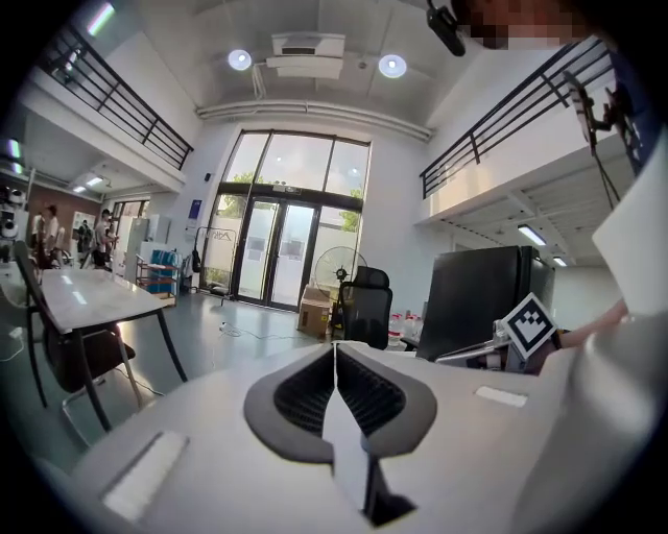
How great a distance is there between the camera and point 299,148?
334.4cm

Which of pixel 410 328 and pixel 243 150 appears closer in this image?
pixel 410 328

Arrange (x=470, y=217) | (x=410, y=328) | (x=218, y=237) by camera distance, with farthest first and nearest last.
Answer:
(x=218, y=237) > (x=470, y=217) > (x=410, y=328)

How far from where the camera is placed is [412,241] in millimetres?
3243

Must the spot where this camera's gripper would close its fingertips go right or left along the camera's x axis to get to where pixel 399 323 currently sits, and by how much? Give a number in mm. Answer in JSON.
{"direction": "right", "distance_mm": 1080}

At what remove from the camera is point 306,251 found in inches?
130.52

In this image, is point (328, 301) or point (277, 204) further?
point (277, 204)

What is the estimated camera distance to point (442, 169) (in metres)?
2.598

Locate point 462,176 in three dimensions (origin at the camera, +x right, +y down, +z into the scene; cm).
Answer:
(201.2, -138.9, 182.1)

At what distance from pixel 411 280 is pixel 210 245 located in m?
4.659

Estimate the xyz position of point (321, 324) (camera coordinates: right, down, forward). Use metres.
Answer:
(-0.169, 0.951, 2.467)

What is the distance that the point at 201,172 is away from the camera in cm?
283.4

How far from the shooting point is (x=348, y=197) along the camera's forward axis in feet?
10.947

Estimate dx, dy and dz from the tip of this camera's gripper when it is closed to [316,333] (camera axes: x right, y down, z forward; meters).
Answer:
(-0.263, 1.040, 2.344)

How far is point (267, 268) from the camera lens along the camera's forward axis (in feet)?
10.660

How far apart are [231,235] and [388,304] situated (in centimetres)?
342.6

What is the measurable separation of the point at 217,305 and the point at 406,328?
11.468 ft

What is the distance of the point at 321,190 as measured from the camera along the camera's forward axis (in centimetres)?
334.5

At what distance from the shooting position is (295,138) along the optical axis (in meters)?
3.346

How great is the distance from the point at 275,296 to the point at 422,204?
12.190 ft

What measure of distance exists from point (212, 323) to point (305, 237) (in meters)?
2.351

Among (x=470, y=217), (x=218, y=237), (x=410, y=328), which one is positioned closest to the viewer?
(x=410, y=328)

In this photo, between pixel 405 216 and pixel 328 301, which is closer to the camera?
pixel 328 301

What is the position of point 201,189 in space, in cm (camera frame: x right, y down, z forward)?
(-305.2, -181.4, 284.5)

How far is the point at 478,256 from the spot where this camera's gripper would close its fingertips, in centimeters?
53.8

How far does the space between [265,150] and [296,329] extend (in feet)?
13.732

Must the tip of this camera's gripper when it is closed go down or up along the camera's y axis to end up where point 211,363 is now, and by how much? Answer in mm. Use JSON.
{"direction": "down", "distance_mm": 876}
